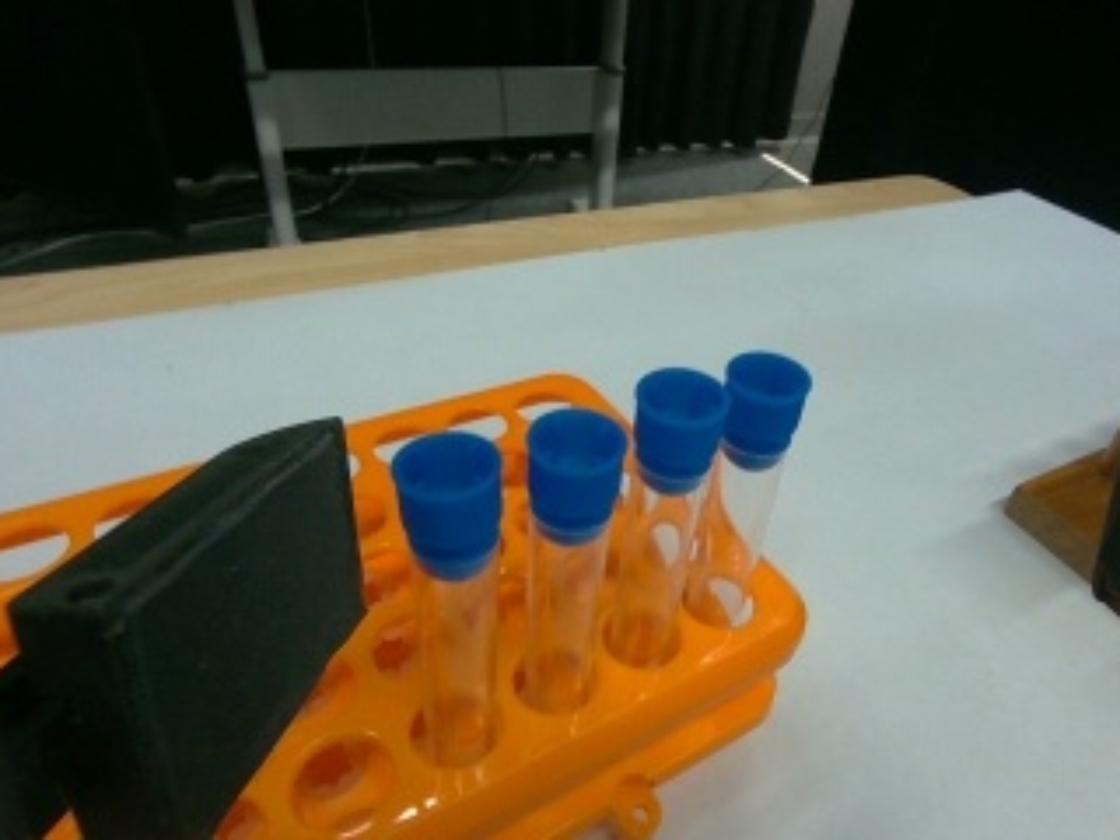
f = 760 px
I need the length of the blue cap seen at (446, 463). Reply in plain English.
In real life, the blue cap seen at (446, 463) is about 2 centimetres long.
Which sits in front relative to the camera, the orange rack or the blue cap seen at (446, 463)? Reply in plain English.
Of the orange rack and the blue cap seen at (446, 463), the one in front from the camera's view is the blue cap.
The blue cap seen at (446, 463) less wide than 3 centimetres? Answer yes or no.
Yes
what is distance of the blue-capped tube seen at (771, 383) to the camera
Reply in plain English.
The distance between the lens and the blue-capped tube seen at (771, 383) is 15 centimetres.
